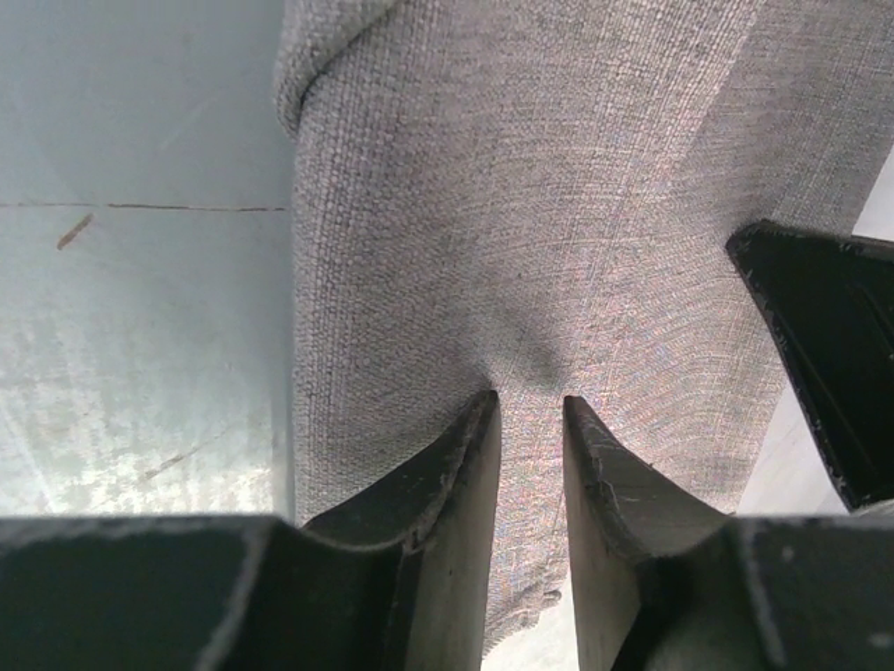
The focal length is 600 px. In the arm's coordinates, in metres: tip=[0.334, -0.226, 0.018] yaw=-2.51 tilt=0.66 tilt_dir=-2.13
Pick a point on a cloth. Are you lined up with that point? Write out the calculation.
Cloth: at (546, 143)
Where the gripper would land if it went straight down: (516, 402)
Error right in the image: about 0.007 m
Error up in the image: about 0.065 m
Image right, in the arm's axes = (cos(yaw), sin(yaw)) = (cos(-2.51), sin(-2.51)) = (-0.807, -0.590)
Image up, in the arm's axes = (-sin(yaw), cos(yaw)) = (0.590, -0.807)
Move = error right * image right + error up * image up = 0.007 * (-0.807, -0.590) + 0.065 * (0.590, -0.807) = (0.033, -0.057) m
Target = tip + move = (0.334, -0.226) + (0.033, -0.057) = (0.367, -0.283) m
Length of the move = sqrt(0.033^2 + (-0.057)^2) = 0.066 m
Lined up (within 0.02 m)? 0.066 >= 0.02, so no
